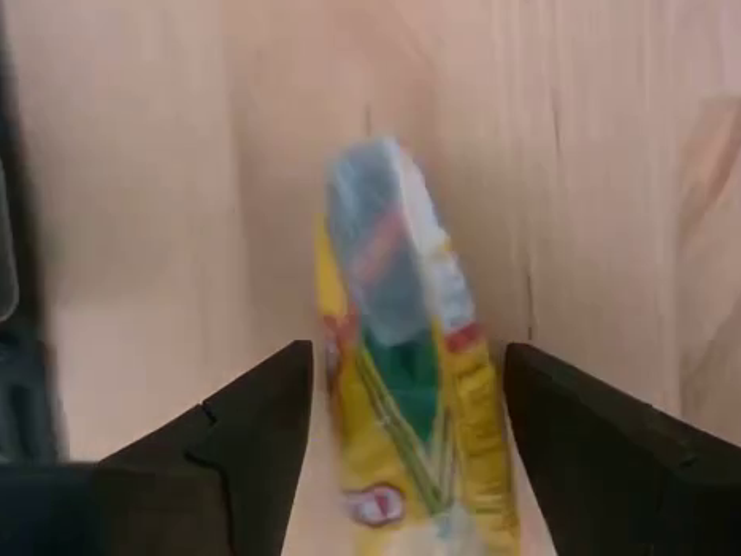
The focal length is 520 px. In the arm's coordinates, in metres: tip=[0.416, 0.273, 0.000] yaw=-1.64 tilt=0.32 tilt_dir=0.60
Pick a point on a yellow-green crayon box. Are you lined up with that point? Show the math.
Yellow-green crayon box: pixel (406, 388)
Where the gripper would land: (421, 361)
Error right in the picture ≈ -0.001 m
Error up in the picture ≈ -0.001 m
Picture right, in the arm's axes = (cos(yaw), sin(yaw)) = (cos(-1.64), sin(-1.64)) = (-0.069, -0.998)
Picture up, in the arm's axes = (-sin(yaw), cos(yaw)) = (0.998, -0.069)
Move = error right * picture right + error up * picture up = -0.001 * (-0.069, -0.998) + (-0.001) * (0.998, -0.069) = (-0.001, 0.001) m
Goal = tip + move = (0.416, 0.273) + (-0.001, 0.001) = (0.415, 0.274) m
Distance to move = sqrt((-0.001)^2 + 0.001^2) = 0.001 m
Lined up (within 0.02 m)? 0.001 < 0.02, so yes
